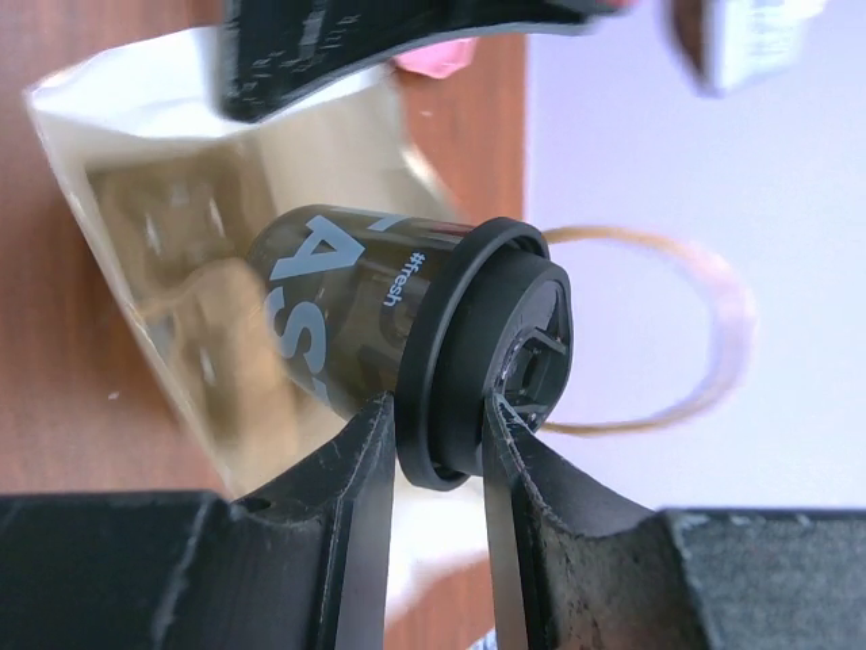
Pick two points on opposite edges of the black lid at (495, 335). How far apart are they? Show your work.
Actual span ~ 8.1 cm
Endpoints: (444, 489), (531, 227)
Apparent span = sqrt((531 - 444)**2 + (489 - 227)**2) = 276 px
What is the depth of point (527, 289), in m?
0.144
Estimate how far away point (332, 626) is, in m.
0.068
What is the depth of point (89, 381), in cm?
37.9
